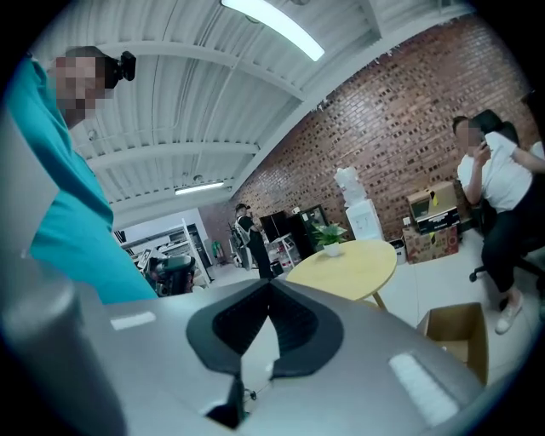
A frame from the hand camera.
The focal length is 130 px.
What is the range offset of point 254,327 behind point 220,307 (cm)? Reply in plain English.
2.1 centimeters.
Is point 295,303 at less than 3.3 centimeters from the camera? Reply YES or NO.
NO
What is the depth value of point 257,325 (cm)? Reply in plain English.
8.7 centimeters or so.
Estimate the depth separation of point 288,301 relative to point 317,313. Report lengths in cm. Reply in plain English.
Point 288,301 is farther by 2.2 centimeters.
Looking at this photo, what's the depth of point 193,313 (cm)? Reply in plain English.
It's about 5.2 centimeters away.
